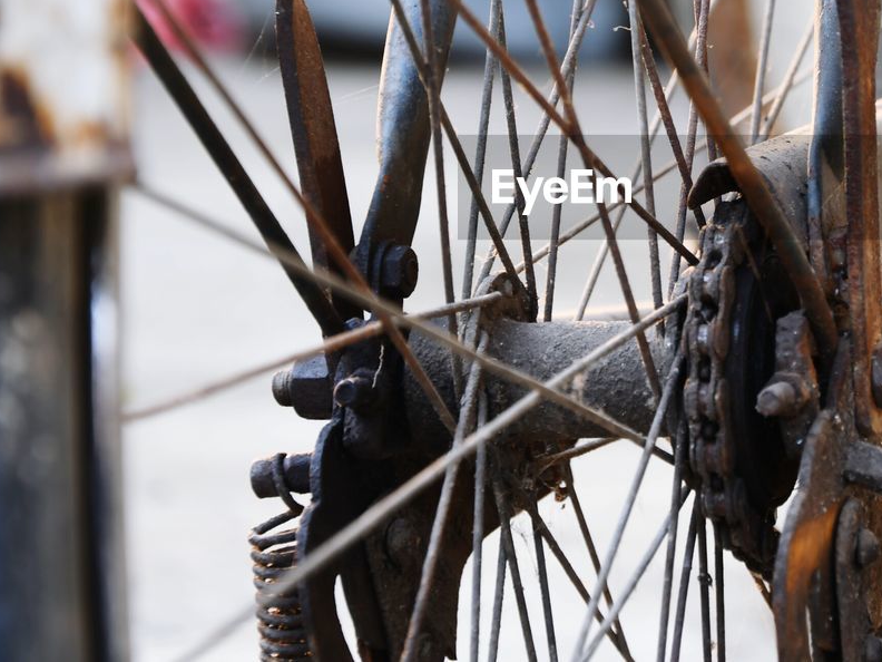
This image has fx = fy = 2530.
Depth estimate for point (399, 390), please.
About 63.7 centimeters.
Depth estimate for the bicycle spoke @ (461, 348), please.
About 56.0 centimeters.
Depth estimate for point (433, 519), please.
About 64.1 centimeters.
